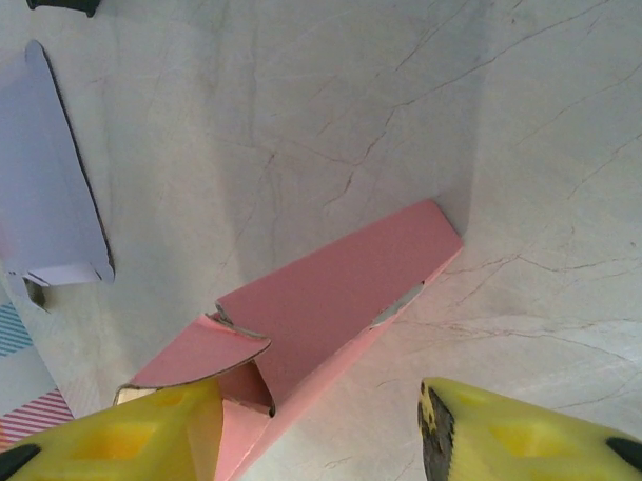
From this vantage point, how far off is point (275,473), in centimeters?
33.8 cm
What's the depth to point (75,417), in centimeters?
63.2 cm
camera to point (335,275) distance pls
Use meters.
0.134 m
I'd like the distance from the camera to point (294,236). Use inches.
10.0 in
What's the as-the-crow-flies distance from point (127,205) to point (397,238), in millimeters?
283 mm
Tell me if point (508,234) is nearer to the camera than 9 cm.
no
